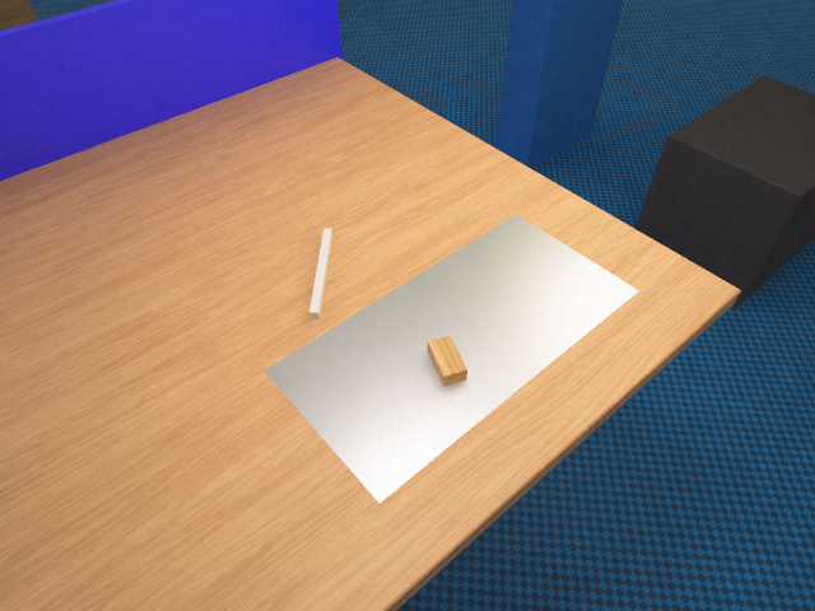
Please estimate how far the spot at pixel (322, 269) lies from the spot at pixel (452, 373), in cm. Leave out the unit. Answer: 24.5
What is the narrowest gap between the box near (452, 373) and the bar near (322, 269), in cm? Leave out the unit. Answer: 14.7
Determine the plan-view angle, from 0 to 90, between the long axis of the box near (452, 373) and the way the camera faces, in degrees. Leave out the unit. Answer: 18
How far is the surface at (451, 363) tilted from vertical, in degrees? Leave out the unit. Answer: 90
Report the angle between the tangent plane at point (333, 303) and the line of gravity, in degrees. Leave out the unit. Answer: 90
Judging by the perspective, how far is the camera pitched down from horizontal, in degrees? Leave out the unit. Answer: 47
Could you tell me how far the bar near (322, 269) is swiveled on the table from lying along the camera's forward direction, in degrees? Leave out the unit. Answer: 2
